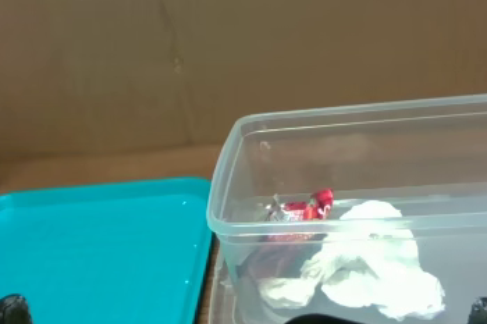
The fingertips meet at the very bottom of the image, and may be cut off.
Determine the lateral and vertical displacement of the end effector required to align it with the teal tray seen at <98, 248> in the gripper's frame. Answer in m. left 0.149 meters, then down 0.198 meters
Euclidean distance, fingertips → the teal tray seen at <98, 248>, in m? approximately 0.386 meters
